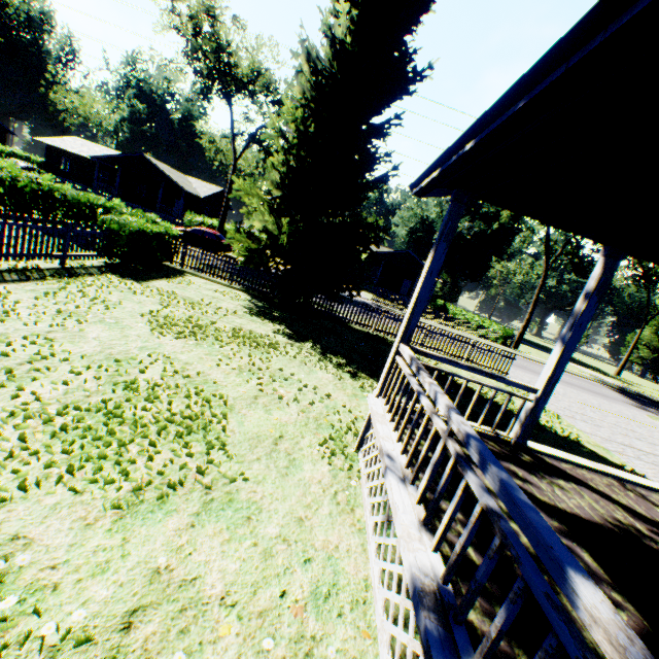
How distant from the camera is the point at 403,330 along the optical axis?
5.22 metres

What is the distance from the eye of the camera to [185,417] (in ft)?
16.3

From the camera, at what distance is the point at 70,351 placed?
223 inches

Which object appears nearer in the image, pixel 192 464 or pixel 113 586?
pixel 113 586

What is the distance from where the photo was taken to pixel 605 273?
4.97 meters

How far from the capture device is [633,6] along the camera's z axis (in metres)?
1.40

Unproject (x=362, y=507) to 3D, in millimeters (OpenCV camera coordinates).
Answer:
(453, 2407, 4465)

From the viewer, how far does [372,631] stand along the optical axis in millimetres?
2971

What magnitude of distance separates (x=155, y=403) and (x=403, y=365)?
149 inches

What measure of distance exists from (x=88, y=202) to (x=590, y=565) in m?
19.0

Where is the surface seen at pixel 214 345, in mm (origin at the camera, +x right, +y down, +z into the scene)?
(-2853, 397, 8188)

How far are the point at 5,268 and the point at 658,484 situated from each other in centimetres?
1520

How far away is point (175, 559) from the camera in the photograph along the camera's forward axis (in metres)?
3.00

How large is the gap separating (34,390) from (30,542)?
241 cm

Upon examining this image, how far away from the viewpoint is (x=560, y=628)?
1.42 metres

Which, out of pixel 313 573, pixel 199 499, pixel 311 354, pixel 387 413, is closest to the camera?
pixel 313 573

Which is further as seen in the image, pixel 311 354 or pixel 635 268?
pixel 635 268

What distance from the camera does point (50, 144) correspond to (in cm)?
4050

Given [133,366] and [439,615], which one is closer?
[439,615]

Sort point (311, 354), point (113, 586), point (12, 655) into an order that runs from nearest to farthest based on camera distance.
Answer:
1. point (12, 655)
2. point (113, 586)
3. point (311, 354)

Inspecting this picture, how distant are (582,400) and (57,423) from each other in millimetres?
22645

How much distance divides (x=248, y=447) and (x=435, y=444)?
2711 millimetres

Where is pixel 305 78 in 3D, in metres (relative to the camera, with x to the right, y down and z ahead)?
(-0.91, -9.39, 12.34)
